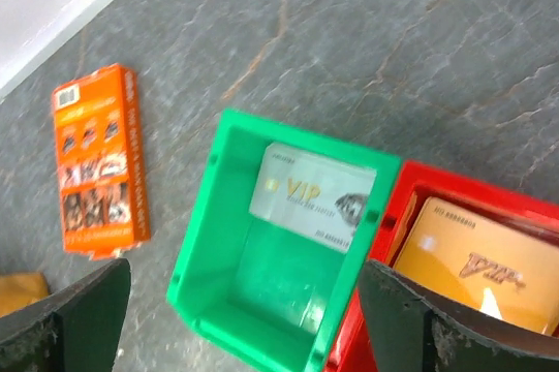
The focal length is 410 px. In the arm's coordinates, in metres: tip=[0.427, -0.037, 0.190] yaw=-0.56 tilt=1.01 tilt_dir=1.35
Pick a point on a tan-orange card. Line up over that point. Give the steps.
Tan-orange card: pixel (478, 261)
Spot straight below the gripper: (348, 253)
Offset right in the picture ≈ 0.081 m
Offset up in the picture ≈ -0.005 m
Picture right, in the arm's axes = (cos(yaw), sin(yaw)) = (cos(-0.56), sin(-0.56)) = (0.847, -0.531)
Picture up, in the arm's axes = (-sin(yaw), cos(yaw)) = (0.531, 0.847)
Move = offset right · picture right + offset up · picture up = 0.081 · (0.847, -0.531) + (-0.005) · (0.531, 0.847) = (0.066, -0.047) m
Target = tip + move = (0.427, -0.037) + (0.066, -0.047) = (0.493, -0.084) m
Distance to move = √(0.066² + (-0.047)²) = 0.081 m
Lined up before the move (within 0.02 m)? 0.081 ≥ 0.02, so no
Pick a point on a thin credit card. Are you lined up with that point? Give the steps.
Thin credit card: pixel (313, 194)
Spot straight below the gripper: (348, 253)
Offset right in the picture ≈ -0.023 m
Offset up in the picture ≈ 0.043 m
Picture right, in the arm's axes = (cos(yaw), sin(yaw)) = (cos(-0.56), sin(-0.56)) = (0.847, -0.531)
Picture up, in the arm's axes = (-sin(yaw), cos(yaw)) = (0.531, 0.847)
Move = offset right · picture right + offset up · picture up = -0.023 · (0.847, -0.531) + 0.043 · (0.531, 0.847) = (0.003, 0.049) m
Target = tip + move = (0.427, -0.037) + (0.003, 0.049) = (0.430, 0.012) m
Distance to move = √(0.003² + 0.049²) = 0.049 m
Lined up (within 0.02 m)? 0.049 ≥ 0.02, so no
